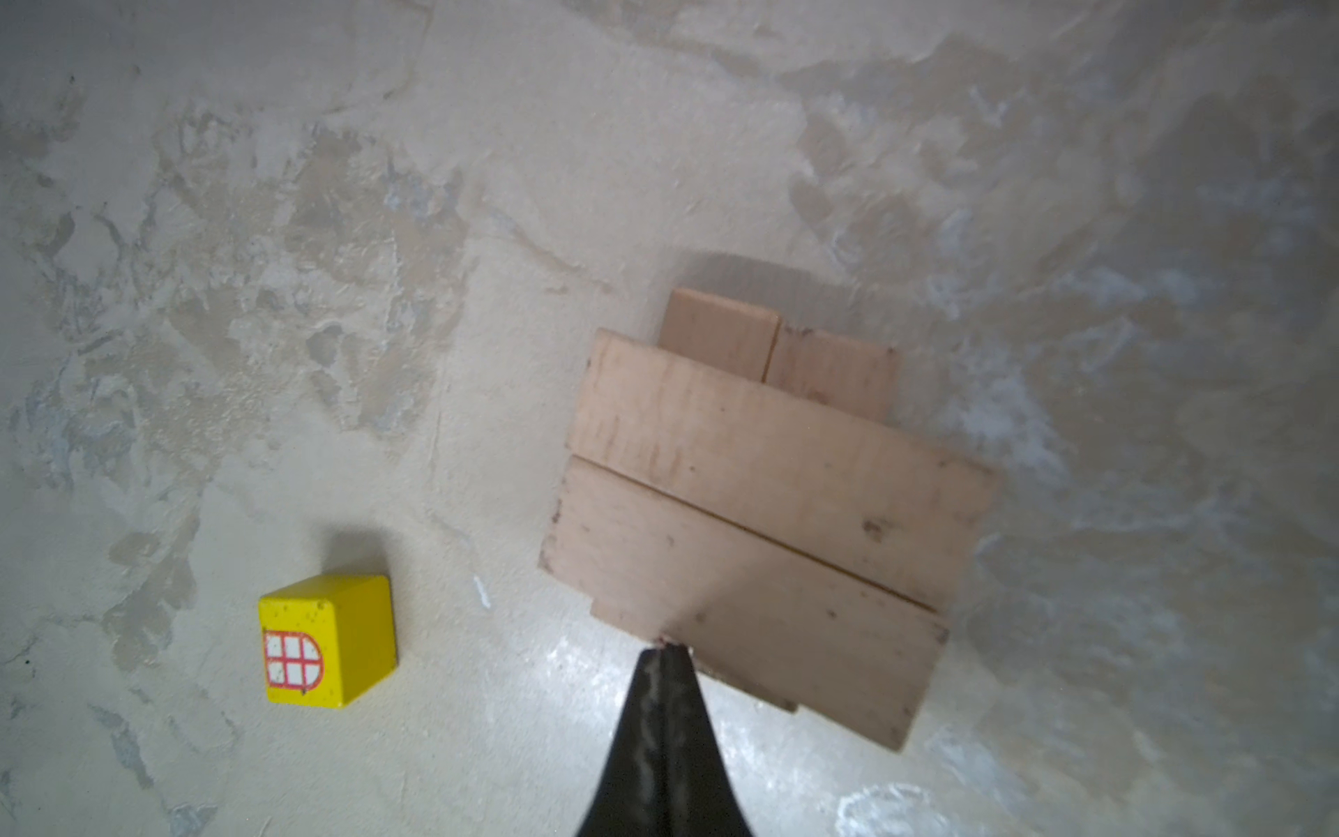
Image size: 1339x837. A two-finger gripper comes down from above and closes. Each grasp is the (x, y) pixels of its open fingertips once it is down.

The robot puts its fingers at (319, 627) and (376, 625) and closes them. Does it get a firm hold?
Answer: No

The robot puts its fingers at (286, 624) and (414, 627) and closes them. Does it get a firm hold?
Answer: Yes

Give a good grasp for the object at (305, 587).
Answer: [[308, 533], [391, 724]]

